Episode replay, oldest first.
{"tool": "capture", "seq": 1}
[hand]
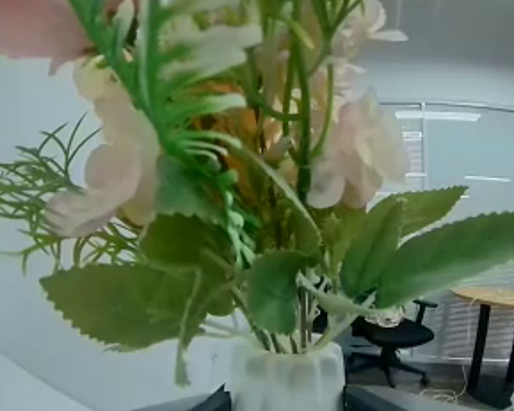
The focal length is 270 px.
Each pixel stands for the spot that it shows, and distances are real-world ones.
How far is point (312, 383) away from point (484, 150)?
261.9 cm
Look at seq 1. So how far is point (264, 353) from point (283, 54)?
9.2 cm
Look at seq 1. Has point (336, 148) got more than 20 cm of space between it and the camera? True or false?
False
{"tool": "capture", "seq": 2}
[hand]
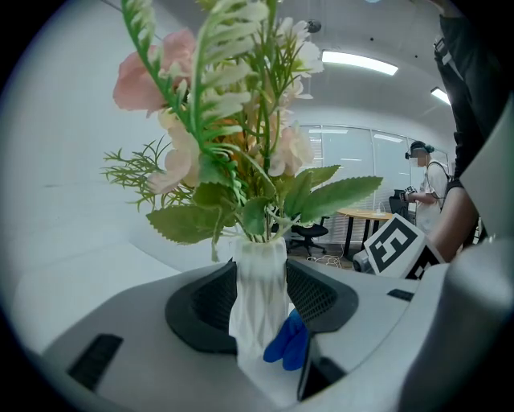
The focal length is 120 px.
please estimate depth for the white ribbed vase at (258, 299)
8.6 cm
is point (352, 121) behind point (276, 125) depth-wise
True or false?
True
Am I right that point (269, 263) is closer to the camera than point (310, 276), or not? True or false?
False
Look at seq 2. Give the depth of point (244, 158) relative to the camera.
8.2 cm
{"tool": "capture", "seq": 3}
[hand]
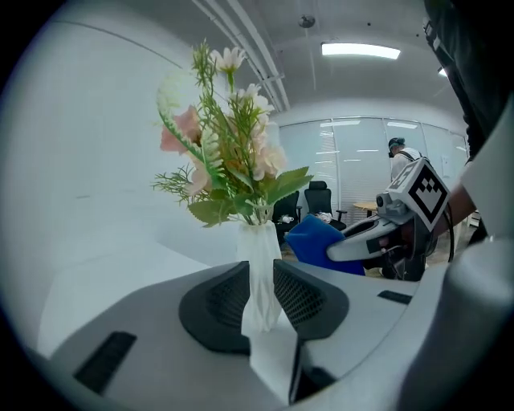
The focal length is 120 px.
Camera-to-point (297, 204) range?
216.6 cm
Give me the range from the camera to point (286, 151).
221.4 cm
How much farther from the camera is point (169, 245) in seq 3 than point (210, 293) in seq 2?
62.1 cm
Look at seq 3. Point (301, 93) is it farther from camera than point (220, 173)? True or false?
True
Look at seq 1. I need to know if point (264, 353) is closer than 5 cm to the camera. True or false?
False
